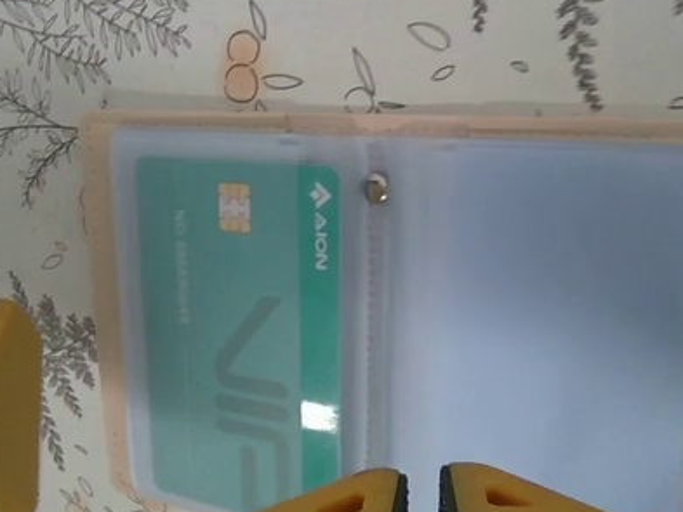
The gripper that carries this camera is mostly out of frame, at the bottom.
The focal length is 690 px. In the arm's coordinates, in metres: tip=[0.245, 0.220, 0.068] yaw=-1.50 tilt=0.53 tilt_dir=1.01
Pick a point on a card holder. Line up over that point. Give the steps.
Card holder: pixel (558, 321)
Where the gripper would land: (536, 377)
Error right in the image ≈ 0.005 m
Error up in the image ≈ 0.013 m
Image right, in the arm's axes = (cos(yaw), sin(yaw)) = (cos(-1.50), sin(-1.50)) = (0.071, -0.997)
Image up, in the arm's axes = (-sin(yaw), cos(yaw)) = (0.997, 0.071)
Move = error right × image right + error up × image up = 0.005 × (0.071, -0.997) + 0.013 × (0.997, 0.071) = (0.013, -0.004) m
Target = tip + move = (0.245, 0.220) + (0.013, -0.004) = (0.258, 0.216) m
Length of the move = √(0.013² + (-0.004)²) = 0.014 m
Already lined up (within 0.02 m)? 0.014 < 0.02, so yes
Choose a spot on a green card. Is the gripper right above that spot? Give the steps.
Green card: pixel (238, 337)
Where the gripper would land: (536, 377)
Error right in the image ≈ -0.075 m
Error up in the image ≈ 0.000 m
Image right, in the arm's axes = (cos(yaw), sin(yaw)) = (cos(-1.50), sin(-1.50)) = (0.071, -0.997)
Image up, in the arm's axes = (-sin(yaw), cos(yaw)) = (0.997, 0.071)
Move = error right × image right + error up × image up = -0.075 × (0.071, -0.997) + 0.000 × (0.997, 0.071) = (-0.005, 0.075) m
Target = tip + move = (0.245, 0.220) + (-0.005, 0.075) = (0.240, 0.295) m
Length of the move = √((-0.005)² + 0.075²) = 0.075 m
Lined up (within 0.02 m)? 0.075 ≥ 0.02, so no
